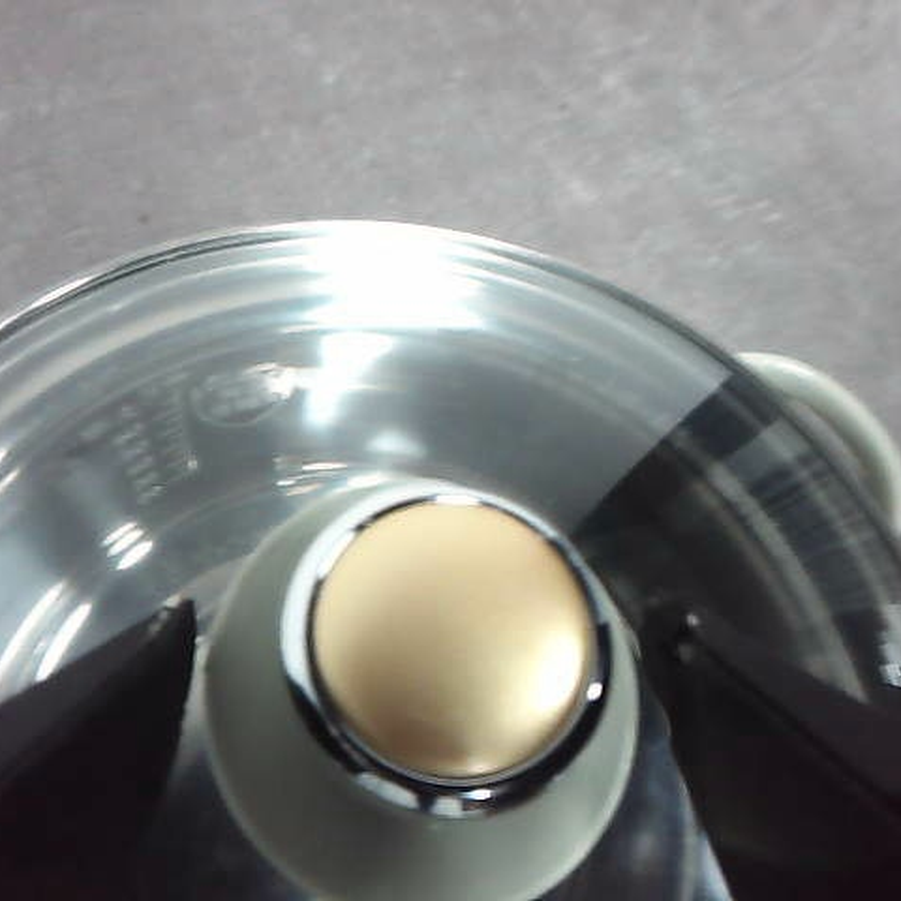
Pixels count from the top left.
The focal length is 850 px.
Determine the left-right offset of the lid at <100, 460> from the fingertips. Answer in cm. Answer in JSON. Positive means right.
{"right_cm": -8.1}

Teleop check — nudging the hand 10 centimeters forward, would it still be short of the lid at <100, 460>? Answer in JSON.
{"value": false}

